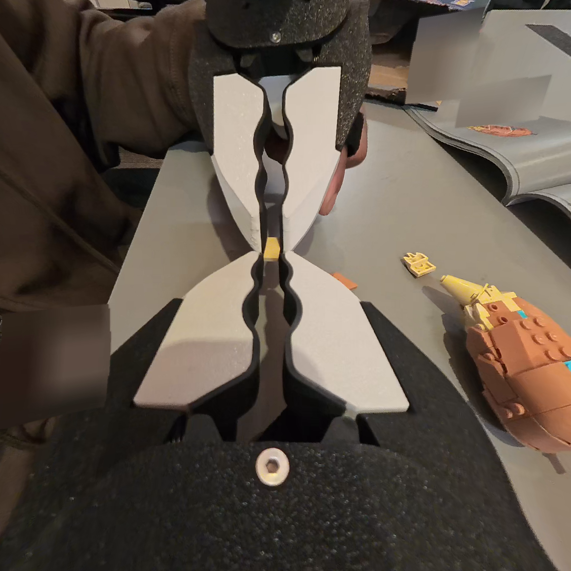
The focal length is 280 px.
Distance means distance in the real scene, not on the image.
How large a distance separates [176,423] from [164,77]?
29.5cm

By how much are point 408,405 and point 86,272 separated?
0.842 feet

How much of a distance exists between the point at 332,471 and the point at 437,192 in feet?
0.904

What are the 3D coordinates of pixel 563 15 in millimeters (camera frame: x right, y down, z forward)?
(532, -518, 531)

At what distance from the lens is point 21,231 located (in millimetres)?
180

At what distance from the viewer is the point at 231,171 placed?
5.40 inches

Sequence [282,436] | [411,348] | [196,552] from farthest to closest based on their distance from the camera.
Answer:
[282,436] > [411,348] > [196,552]

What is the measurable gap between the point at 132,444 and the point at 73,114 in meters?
0.329

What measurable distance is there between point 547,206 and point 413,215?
122 mm

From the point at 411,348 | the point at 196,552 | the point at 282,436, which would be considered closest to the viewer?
the point at 196,552

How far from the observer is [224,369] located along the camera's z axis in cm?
7.2

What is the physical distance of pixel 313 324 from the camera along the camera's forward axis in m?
0.088

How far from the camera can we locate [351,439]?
0.060 m

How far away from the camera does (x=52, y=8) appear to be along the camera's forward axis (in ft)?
0.688

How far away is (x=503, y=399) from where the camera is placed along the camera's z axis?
0.146 meters

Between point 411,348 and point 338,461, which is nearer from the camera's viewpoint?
point 338,461

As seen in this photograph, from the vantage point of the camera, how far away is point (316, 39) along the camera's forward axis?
12.9 cm

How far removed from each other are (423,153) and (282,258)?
0.260 m

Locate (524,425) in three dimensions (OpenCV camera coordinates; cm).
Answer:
(11.1, 6.5, 13.8)

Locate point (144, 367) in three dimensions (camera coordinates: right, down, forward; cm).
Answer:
(-3.6, 2.1, 7.1)

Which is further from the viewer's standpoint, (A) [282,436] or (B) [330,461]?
(A) [282,436]

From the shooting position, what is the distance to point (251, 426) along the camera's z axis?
0.156 meters
